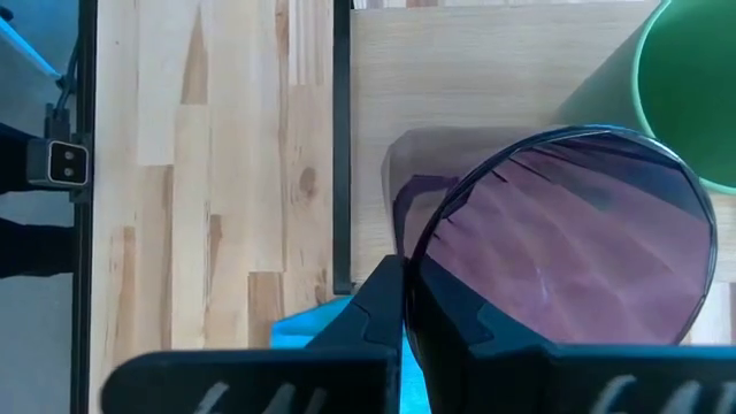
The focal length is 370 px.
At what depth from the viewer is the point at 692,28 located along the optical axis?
0.17 metres

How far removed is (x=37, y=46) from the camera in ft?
4.18

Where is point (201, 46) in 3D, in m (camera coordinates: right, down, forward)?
(-0.202, -0.187, 0.429)

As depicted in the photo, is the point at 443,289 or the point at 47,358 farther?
the point at 47,358

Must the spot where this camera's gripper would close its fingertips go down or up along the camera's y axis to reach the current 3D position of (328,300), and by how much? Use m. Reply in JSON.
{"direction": "down", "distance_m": 0.084}

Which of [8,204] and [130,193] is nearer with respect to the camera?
[130,193]

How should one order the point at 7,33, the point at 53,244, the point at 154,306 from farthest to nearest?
the point at 7,33
the point at 53,244
the point at 154,306

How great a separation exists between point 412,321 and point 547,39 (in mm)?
251

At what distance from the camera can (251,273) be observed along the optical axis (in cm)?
41.6

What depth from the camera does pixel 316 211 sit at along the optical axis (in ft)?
1.36

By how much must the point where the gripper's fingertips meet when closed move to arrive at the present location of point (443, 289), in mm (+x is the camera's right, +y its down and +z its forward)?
(4, -1, -28)

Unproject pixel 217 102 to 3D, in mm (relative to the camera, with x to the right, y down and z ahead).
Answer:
(-181, -120, 425)

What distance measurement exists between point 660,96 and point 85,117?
21.58 inches

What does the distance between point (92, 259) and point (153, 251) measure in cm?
7.3

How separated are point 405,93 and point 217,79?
26.7 centimetres

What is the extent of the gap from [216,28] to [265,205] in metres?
0.21

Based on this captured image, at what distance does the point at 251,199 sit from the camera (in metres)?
0.42

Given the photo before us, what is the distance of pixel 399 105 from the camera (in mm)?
265

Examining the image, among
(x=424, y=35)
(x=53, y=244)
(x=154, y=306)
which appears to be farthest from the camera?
(x=53, y=244)

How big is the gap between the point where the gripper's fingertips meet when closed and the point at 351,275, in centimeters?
15.8

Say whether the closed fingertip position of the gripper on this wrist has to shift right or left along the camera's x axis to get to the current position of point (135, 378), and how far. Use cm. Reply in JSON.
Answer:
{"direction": "left", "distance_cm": 3.3}

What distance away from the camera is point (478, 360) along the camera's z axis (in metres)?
0.06

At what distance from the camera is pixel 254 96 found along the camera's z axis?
424mm

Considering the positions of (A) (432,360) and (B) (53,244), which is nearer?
(A) (432,360)

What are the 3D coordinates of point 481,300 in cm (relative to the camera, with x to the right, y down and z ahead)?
(2.2, 1.9, 7.6)

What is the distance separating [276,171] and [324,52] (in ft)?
0.48

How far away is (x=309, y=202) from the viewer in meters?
0.42
